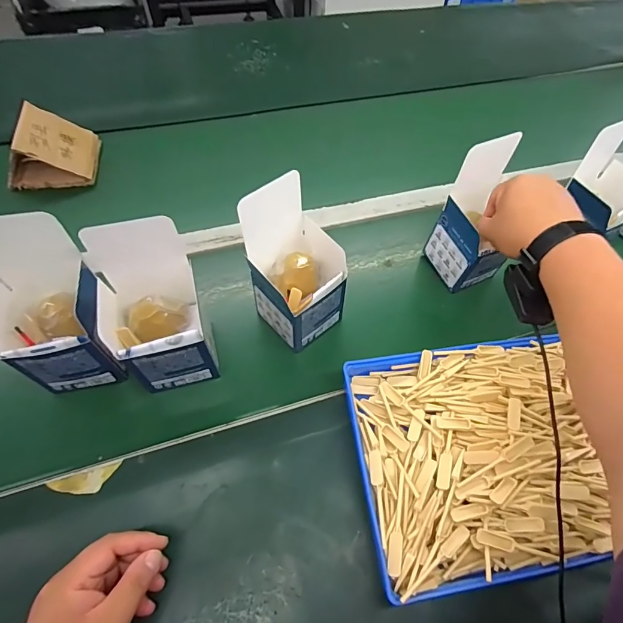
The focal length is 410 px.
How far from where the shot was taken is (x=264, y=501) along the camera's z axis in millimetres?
415

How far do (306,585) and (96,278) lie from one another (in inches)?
14.14

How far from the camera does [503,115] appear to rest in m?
0.814

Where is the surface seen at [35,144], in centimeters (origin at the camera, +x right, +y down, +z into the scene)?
(-38.5, -23.4, 61.4)

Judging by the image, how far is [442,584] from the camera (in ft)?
1.134

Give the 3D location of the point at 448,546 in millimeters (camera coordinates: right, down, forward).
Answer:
(128, 217, 357)

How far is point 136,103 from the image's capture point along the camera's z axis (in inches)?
38.12

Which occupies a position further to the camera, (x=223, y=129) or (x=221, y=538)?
(x=223, y=129)

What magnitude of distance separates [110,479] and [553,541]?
1.444 ft

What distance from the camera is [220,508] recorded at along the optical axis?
0.412 m

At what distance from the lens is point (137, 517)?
0.407 metres

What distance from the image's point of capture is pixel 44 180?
65.0 centimetres

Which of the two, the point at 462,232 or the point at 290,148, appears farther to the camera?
the point at 290,148

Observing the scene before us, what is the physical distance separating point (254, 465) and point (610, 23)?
1314mm

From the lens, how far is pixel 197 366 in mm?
459

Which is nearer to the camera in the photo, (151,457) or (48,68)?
(151,457)

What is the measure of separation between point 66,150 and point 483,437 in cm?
68.9

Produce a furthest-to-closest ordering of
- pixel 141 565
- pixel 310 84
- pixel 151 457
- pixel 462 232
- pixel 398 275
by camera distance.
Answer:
pixel 310 84, pixel 398 275, pixel 462 232, pixel 151 457, pixel 141 565

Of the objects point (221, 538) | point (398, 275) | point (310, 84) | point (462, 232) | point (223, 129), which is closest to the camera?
point (221, 538)

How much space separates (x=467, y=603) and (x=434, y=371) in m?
0.226

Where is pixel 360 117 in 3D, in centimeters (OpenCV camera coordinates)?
(10.2, -38.1, 81.1)

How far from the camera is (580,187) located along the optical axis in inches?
20.58

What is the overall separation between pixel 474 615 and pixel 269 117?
796 millimetres
